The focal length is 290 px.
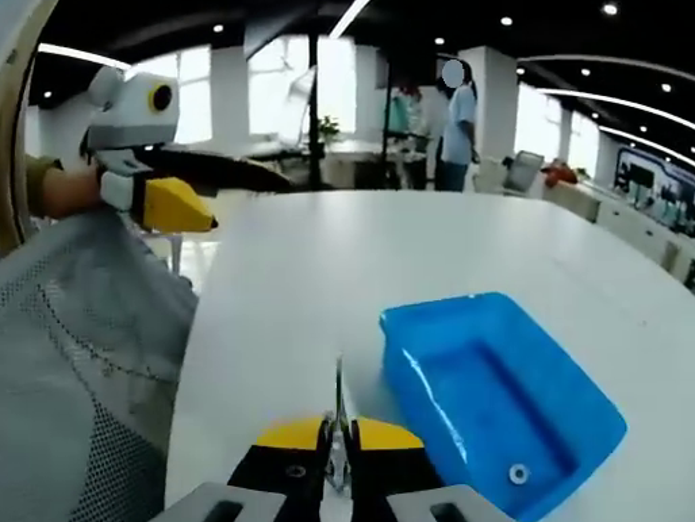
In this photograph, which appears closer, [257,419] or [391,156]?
[257,419]

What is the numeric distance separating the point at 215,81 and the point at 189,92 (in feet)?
1.36

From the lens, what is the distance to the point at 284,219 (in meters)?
0.54

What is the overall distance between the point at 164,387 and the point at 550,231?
79.5 centimetres

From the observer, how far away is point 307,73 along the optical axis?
0.71 m

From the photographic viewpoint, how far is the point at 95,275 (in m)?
0.17

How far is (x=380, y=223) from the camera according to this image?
52.9 centimetres

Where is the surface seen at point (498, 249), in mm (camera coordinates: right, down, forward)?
(263, -23, 450)

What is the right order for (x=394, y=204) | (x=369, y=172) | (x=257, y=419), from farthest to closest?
(x=369, y=172) > (x=394, y=204) > (x=257, y=419)

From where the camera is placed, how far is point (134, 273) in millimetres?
211

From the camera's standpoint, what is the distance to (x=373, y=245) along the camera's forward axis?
0.43 meters

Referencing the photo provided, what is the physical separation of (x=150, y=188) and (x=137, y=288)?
0.442ft

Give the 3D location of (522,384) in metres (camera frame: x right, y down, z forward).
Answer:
(0.143, 0.097, 0.183)

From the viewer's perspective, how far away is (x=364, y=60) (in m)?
3.55

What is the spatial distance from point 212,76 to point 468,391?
4588mm

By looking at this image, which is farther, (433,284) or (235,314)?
(433,284)

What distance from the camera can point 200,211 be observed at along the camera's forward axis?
5.13 inches
